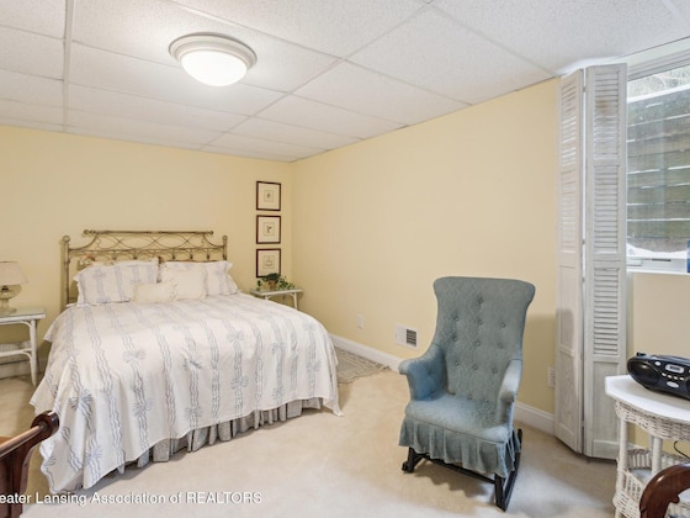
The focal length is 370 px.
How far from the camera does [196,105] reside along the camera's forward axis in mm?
2954

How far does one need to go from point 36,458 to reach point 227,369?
121 cm

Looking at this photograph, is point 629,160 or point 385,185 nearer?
point 629,160

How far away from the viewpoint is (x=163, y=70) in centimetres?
232

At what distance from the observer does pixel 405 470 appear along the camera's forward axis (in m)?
2.15

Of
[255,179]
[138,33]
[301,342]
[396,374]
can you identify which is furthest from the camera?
[255,179]

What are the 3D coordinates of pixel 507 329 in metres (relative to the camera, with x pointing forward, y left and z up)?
(2.30, -0.98, -0.43)

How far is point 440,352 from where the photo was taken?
96.7 inches

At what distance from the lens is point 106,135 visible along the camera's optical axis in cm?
381

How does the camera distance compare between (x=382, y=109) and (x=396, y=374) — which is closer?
(x=382, y=109)

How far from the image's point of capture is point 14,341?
358cm

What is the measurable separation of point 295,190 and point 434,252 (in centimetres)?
261

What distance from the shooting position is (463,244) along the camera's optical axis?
3.13 metres

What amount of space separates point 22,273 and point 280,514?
326 cm

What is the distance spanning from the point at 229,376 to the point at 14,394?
217cm

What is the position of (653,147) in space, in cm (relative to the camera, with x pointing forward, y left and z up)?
(230, -186, 68)

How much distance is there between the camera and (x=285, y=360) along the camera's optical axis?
9.03 feet

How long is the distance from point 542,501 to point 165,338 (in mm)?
2320

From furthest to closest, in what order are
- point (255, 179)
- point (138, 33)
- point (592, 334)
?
point (255, 179) → point (592, 334) → point (138, 33)

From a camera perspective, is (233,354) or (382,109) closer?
(233,354)

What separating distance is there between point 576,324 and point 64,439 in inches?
116

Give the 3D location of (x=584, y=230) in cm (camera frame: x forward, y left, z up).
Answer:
(228, -144, 17)

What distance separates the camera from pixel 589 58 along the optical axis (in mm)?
2229
